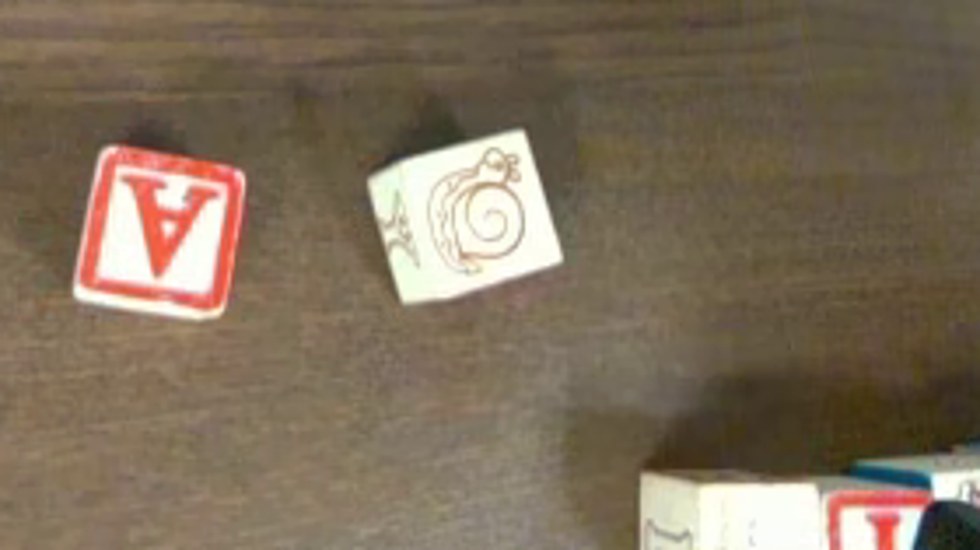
Q1. Which side edge of the image is the snail-printed cube near [467, 215] not nearer to than the red-faced letter cube near [166, 225], right or left?
A1. Left.

Q2. Suppose someone rolled the snail-printed cube near [467, 215] directly at the red-faced letter cube near [166, 225]. Would it head toward the right or left of the photo?
A2. Left.

